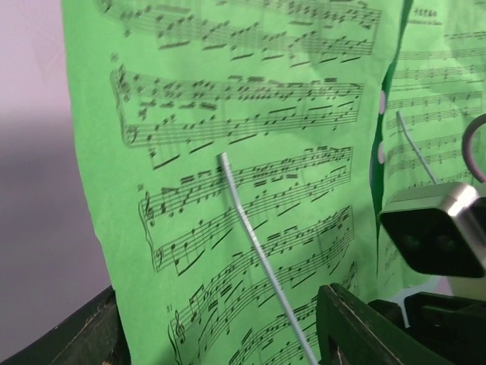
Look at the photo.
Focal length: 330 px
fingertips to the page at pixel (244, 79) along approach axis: 0.072 m.
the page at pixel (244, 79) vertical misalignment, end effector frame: Up 0.052 m.
